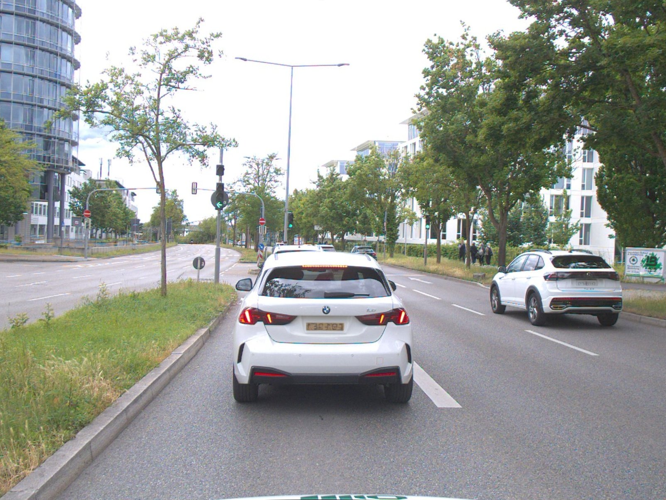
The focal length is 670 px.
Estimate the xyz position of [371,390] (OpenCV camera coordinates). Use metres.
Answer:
(0.39, 1.35, 6.83)

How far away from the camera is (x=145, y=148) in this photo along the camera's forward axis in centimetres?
1552

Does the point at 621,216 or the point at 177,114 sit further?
the point at 621,216

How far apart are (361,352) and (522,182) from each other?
89.1 feet

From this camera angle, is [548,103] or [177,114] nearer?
[177,114]

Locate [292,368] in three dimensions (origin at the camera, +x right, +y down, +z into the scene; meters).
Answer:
(-0.37, 1.02, 6.08)

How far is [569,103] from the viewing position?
62.8ft

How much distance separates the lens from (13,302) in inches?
689

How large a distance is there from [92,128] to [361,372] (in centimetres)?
953

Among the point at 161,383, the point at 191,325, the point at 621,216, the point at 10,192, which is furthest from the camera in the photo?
the point at 10,192

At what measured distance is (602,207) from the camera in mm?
33264

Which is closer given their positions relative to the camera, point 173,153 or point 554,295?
point 554,295

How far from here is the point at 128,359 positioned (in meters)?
7.67

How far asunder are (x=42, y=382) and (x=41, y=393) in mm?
148

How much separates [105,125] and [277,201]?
51948 millimetres

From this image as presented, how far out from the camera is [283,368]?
6099mm

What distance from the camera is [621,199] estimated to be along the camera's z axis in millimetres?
33906

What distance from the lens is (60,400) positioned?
215 inches

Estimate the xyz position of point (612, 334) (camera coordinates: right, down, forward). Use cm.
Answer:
(515, 148, 1254)

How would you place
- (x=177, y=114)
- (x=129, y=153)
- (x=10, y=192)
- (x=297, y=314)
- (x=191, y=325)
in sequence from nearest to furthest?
(x=297, y=314)
(x=191, y=325)
(x=177, y=114)
(x=129, y=153)
(x=10, y=192)

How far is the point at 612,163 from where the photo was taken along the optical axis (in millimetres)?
32771

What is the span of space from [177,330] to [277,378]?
4720 mm

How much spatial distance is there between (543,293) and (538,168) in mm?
19049
